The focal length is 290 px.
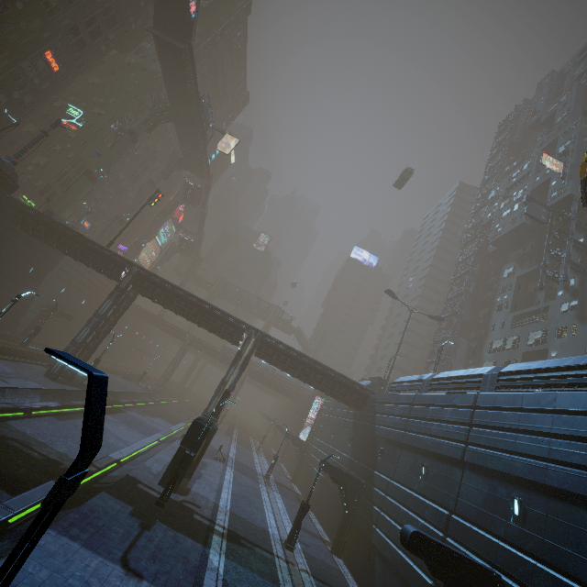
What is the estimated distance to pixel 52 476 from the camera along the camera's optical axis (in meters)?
14.2

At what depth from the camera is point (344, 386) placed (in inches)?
1133

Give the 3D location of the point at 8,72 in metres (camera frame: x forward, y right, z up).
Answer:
(30.81, -29.90, 23.16)

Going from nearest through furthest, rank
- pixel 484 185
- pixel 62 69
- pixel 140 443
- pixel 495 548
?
1. pixel 495 548
2. pixel 140 443
3. pixel 62 69
4. pixel 484 185

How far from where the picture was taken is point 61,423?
820 inches

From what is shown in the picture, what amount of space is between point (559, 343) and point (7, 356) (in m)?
51.4

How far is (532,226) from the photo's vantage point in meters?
39.5

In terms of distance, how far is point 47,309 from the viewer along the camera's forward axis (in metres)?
38.1

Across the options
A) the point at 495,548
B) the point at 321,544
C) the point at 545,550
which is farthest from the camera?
the point at 321,544

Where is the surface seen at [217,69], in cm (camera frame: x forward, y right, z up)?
(6291, -1622, 4806)

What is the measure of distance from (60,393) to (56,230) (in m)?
15.7

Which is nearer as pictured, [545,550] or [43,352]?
[545,550]

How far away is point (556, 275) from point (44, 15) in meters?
62.5

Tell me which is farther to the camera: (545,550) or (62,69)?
(62,69)

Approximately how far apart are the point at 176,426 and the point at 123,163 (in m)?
47.1

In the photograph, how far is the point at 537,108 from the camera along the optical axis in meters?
55.8

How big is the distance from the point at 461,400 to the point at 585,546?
7969 mm

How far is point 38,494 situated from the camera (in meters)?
11.2

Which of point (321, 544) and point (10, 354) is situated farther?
point (10, 354)

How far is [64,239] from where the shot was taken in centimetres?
2889

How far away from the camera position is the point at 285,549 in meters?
16.8

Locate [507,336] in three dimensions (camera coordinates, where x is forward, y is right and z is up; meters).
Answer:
(36.19, 26.41, -5.26)

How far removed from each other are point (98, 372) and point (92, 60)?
181 feet
